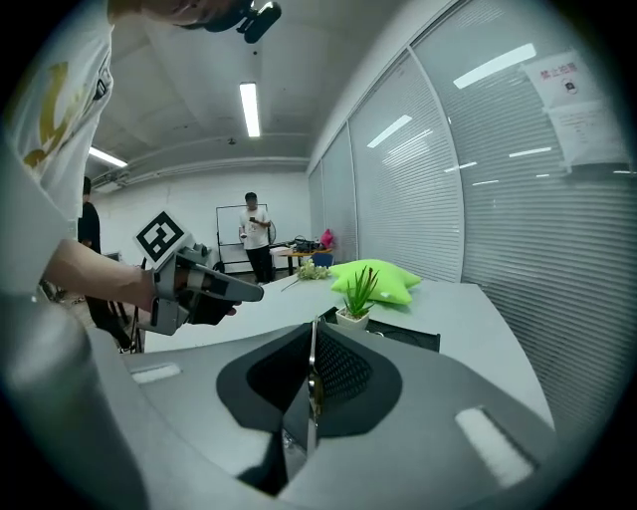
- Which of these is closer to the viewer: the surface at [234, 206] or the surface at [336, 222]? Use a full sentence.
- Between the surface at [234, 206] and the surface at [336, 222], the one closer to the camera is the surface at [336, 222].
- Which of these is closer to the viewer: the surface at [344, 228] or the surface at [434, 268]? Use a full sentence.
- Between the surface at [344, 228] and the surface at [434, 268], the one closer to the camera is the surface at [434, 268].
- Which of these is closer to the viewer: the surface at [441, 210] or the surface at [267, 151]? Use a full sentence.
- Between the surface at [441, 210] and the surface at [267, 151], the one closer to the camera is the surface at [441, 210].
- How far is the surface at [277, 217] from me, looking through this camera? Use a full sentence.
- The camera sees the surface at [277, 217] at a depth of 3.44m.
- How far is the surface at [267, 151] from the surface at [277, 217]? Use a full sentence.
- A string stretched from the surface at [267, 151] to the surface at [277, 217] would measure 1.60m.
